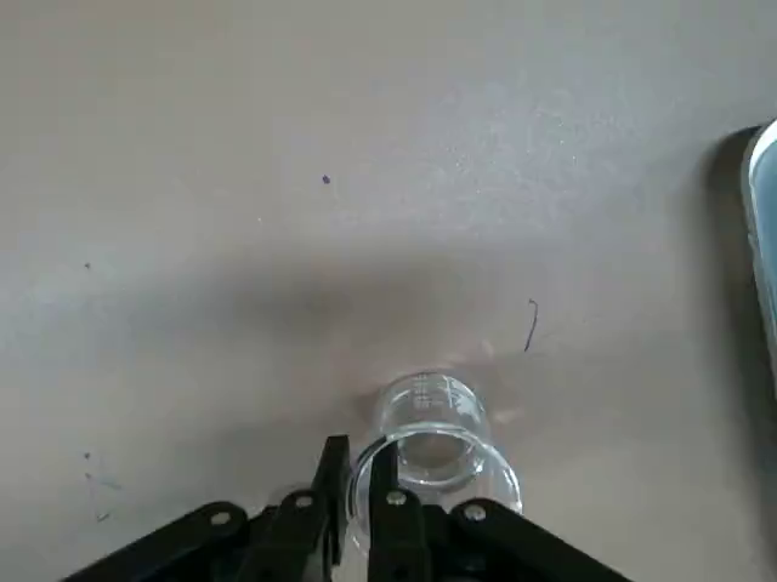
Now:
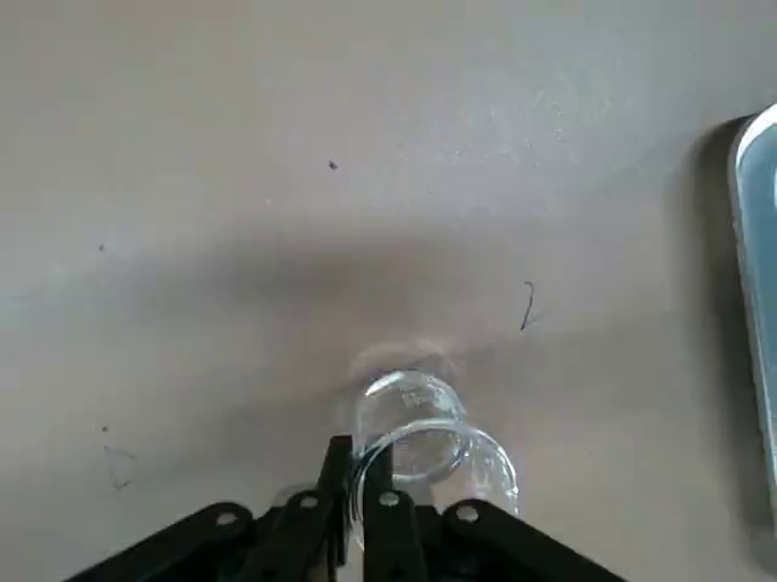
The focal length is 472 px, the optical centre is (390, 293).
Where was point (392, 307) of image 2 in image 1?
[393, 327]
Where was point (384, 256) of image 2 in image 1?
[384, 274]
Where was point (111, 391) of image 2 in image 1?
[97, 418]
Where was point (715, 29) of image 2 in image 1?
[720, 41]
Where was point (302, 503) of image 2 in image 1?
on the gripper
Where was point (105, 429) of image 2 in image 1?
[87, 456]
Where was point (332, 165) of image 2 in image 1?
[325, 178]
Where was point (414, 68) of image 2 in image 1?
[414, 82]
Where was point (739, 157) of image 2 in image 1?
[753, 167]
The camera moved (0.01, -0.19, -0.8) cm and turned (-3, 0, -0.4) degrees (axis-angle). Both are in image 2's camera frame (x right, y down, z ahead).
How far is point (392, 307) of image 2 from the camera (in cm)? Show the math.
In image 1: (393, 327)
Lens distortion: small
Without the rotation = (393, 327) rotated by (3, 0, 0.4) degrees = (393, 302)
Parallax in y = 302 − 307 = -5 px, too small to triangulate
Depth by eye ≈ 19.5 cm
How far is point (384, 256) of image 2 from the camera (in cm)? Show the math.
In image 1: (384, 274)
Lens distortion: small
Without the rotation = (384, 274) rotated by (3, 0, 0.4) degrees = (384, 249)
Parallax in y = 249 − 256 = -7 px, too small to triangulate
Depth by eye ≈ 19.1 cm
